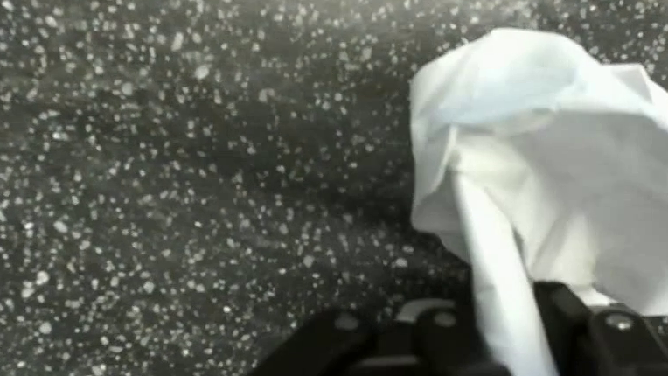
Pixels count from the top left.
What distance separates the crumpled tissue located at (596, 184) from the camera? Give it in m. 0.144 metres.
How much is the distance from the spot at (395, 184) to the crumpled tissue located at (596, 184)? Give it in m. 0.057 metres.
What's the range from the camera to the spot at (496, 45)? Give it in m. 0.154 metres.
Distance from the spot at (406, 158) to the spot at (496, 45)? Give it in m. 0.041 metres.
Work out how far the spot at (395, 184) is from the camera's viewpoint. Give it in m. 0.181 metres.
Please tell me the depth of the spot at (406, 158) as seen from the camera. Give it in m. 0.179 metres.
